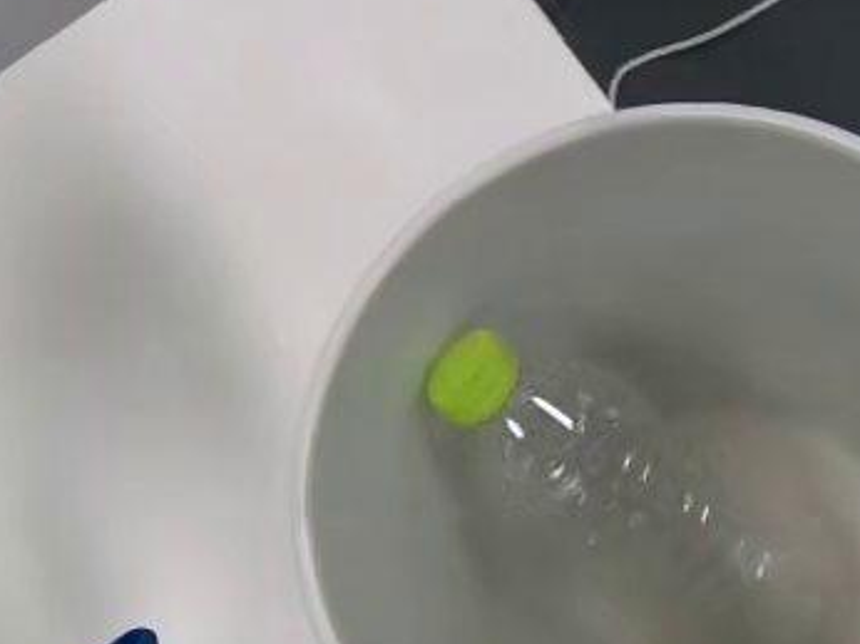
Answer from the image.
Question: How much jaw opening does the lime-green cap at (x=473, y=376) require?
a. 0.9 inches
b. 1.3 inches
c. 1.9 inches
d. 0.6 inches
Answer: b.

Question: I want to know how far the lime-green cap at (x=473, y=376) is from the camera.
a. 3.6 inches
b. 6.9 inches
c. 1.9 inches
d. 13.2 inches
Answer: d.

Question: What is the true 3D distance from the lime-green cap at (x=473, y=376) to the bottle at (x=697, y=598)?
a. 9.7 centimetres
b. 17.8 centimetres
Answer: b.

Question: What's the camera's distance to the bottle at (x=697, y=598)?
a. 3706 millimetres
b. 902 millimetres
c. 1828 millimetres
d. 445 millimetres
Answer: d.

